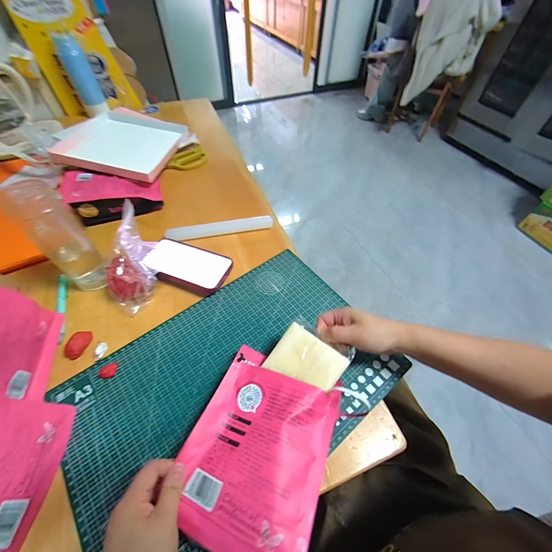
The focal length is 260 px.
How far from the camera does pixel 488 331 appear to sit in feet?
4.226

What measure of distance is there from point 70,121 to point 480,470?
1.839 metres

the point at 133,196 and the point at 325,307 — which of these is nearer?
the point at 325,307

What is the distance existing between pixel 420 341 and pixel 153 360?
37.8cm

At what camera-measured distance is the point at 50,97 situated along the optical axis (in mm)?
834

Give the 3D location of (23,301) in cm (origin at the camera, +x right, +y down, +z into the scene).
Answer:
(-35.2, 3.6, 36.6)

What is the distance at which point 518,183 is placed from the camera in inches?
74.16

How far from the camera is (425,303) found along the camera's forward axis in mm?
1334

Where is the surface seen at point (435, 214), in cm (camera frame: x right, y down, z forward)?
(105.6, -40.6, 173.6)

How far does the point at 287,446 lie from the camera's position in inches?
11.11

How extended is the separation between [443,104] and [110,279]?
2.824 m

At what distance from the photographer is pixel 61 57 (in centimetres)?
73.3

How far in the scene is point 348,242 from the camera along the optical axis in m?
1.531

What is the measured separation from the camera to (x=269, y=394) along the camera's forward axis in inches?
12.82

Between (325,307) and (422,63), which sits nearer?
(325,307)

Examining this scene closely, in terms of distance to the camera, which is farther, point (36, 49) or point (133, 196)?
point (36, 49)

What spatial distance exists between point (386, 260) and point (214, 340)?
4.187 ft

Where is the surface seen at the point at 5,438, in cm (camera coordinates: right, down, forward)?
(-28.2, 17.0, 27.4)

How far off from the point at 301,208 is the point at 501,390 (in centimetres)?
157.7

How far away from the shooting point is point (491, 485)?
0.872 m

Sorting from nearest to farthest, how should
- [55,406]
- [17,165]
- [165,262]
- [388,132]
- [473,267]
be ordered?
[55,406], [165,262], [17,165], [473,267], [388,132]

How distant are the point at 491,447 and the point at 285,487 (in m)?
1.068

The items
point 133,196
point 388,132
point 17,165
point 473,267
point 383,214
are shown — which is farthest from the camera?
point 388,132
